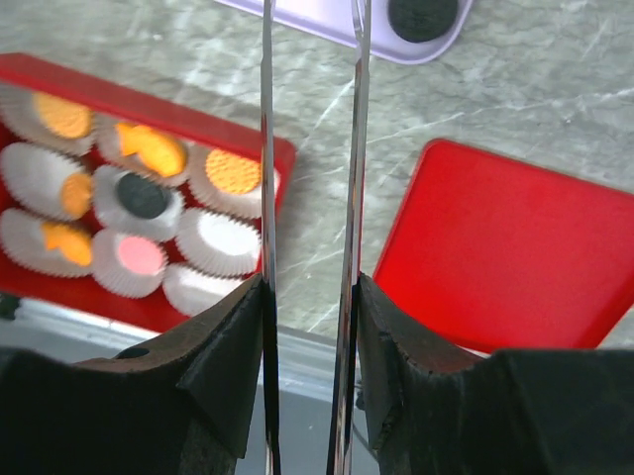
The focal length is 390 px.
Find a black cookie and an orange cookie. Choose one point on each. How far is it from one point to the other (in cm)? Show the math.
Black cookie: at (142, 197), depth ≈ 35.1 cm
Orange cookie: at (64, 118), depth ≈ 32.0 cm
Offset in the image plane ≈ 8.1 cm
Depth offset = 35.1 - 32.0 = 3.1 cm
Distance = sqrt(offset in the image plane^2 + depth offset^2) = sqrt(8.1^2 + 3.1^2) = 8.7 cm
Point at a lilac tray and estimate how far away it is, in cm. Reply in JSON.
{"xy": [327, 19], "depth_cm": 28.4}
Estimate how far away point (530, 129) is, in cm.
31.2
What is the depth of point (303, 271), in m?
0.395
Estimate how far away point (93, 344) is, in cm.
46.8
